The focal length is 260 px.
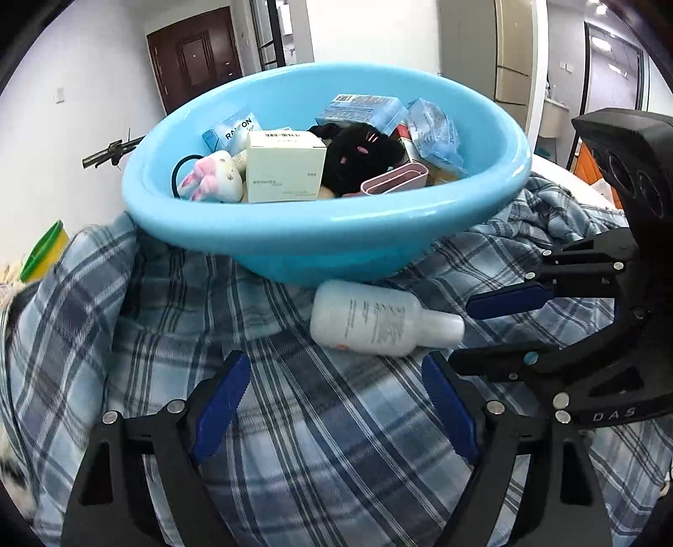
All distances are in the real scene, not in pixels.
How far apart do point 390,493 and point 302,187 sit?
0.643 feet

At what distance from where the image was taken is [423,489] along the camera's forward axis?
9.9 centimetres

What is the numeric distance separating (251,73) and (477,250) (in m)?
3.625

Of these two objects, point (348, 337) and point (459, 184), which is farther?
point (348, 337)

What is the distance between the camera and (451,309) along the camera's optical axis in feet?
0.567

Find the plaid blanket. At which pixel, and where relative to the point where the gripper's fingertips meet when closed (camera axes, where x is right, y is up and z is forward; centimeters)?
(294, 420), offset (-2.3, -4.2, -0.1)

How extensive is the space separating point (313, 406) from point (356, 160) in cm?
17.1

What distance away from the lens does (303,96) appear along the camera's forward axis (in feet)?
0.810

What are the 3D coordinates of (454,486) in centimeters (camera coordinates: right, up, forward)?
(6.4, -10.9, 9.7)

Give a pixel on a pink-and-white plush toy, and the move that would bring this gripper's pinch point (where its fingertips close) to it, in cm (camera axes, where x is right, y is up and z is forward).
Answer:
(212, 177), offset (-8.7, 11.0, 2.5)

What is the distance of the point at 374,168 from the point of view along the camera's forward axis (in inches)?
7.14

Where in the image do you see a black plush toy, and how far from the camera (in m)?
(358, 157), 0.177 m

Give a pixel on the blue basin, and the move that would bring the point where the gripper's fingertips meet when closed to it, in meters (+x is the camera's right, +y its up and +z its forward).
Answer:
(328, 235), offset (-0.002, 0.049, -0.055)

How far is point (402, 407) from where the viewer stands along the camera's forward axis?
0.134 m

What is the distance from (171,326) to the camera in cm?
17.0

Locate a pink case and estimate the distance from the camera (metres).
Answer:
(395, 180), 0.178 metres

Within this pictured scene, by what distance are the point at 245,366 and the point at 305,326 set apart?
2.73 inches

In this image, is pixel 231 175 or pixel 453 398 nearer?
pixel 453 398

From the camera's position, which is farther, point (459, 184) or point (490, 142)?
point (490, 142)

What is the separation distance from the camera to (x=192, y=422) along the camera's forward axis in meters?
0.064

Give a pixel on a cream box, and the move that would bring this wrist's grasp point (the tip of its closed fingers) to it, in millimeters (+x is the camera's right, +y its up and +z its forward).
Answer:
(286, 168), offset (-32, 110, 24)

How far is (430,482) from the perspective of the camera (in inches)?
3.98

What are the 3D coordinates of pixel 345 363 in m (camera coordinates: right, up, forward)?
(0.006, -0.049, 0.156)
